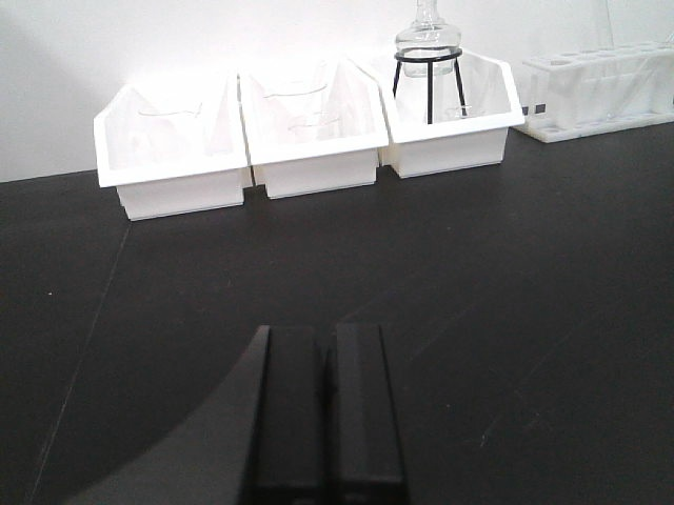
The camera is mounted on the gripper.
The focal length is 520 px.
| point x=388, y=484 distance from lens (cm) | 7.2 |
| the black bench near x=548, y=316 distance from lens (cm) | 37.3 |
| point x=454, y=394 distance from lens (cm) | 31.7 |
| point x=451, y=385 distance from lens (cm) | 32.4 |
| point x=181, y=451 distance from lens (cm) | 7.2 |
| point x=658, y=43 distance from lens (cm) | 69.7 |
